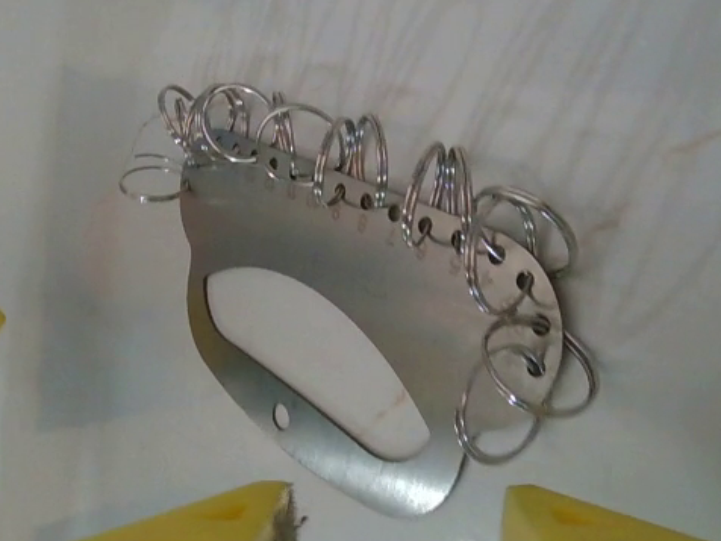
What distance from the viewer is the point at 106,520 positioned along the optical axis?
27.3cm

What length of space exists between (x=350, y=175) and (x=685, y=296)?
3.49 inches

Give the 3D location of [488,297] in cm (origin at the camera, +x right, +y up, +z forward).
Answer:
(2.8, -0.6, 13.0)

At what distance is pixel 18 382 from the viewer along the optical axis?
0.36 m

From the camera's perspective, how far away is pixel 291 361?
178 mm

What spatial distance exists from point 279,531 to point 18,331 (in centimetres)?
33.1

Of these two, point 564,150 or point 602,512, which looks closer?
point 602,512

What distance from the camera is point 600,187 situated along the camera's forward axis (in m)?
0.11

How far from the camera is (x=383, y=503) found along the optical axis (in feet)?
0.50

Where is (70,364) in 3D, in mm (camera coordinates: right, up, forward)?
(-144, -47, 301)

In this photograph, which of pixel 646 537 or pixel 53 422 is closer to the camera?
pixel 646 537

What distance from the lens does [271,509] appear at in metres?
0.08

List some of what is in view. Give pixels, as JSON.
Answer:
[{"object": "keyring", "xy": [365, 328]}]

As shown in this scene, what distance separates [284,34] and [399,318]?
94 millimetres

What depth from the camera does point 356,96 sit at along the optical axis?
0.521 ft

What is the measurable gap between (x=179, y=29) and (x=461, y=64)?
0.428 feet

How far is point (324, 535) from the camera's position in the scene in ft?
0.55

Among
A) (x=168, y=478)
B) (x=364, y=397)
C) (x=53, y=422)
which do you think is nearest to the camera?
(x=364, y=397)
